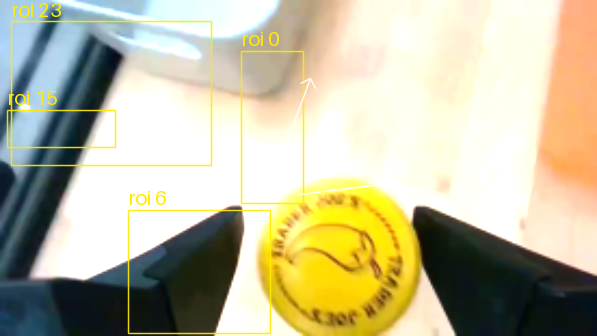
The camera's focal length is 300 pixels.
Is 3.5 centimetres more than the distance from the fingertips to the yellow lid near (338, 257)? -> yep
